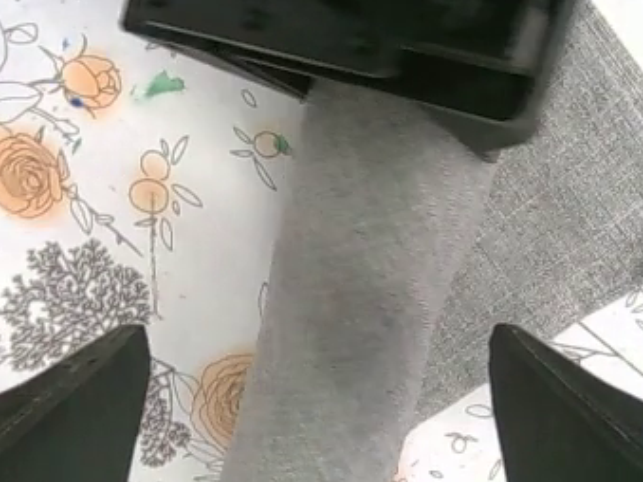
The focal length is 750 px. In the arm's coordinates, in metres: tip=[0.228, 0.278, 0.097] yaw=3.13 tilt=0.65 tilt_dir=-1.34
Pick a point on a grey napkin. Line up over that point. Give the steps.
Grey napkin: pixel (418, 243)
Where the gripper would land: (345, 287)
Error right in the image ≈ 0.017 m
Error up in the image ≈ 0.011 m
Image right, in the arm's axes = (cos(yaw), sin(yaw)) = (cos(3.13), sin(3.13)) = (-1.000, 0.012)
Image up, in the arm's axes = (-sin(yaw), cos(yaw)) = (-0.012, -1.000)
Move = error right · image right + error up · image up = 0.017 · (-1.000, 0.012) + 0.011 · (-0.012, -1.000) = (-0.017, -0.011) m
New position = tip + move = (0.228, 0.278) + (-0.017, -0.011) = (0.211, 0.267) m
Length of the move = √((-0.017)² + (-0.011)²) = 0.02025 m
Already lined up (within 0.02 m)? 0.02025 ≥ 0.02, so no
